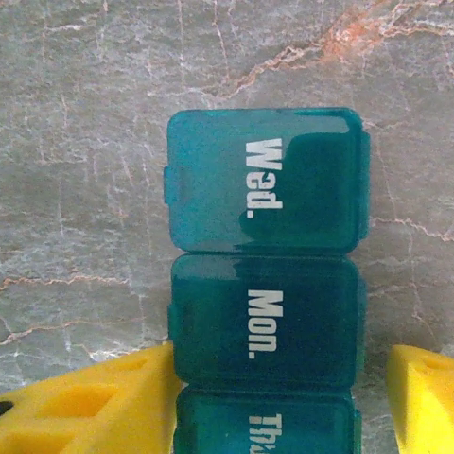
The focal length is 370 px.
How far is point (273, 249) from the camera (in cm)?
7.5
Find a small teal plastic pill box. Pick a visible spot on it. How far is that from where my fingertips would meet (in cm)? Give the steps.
Where the fingertips would meet: pixel (284, 362), depth ≈ 9.3 cm
Small teal plastic pill box: pixel (265, 182), depth ≈ 7.3 cm
Ahead = object depth - fingertip depth = 7.3 - 9.3 = -2.0 cm
Right of the fingertips ≈ -0.4 cm
Down from the fingertips ≈ -4.3 cm
Straight-line distance = √(ahead² + right² + down²) = √((-2.0)² + (-0.4)² + (-4.3)²) = 4.8 cm
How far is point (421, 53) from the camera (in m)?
0.089
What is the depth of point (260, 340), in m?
0.077
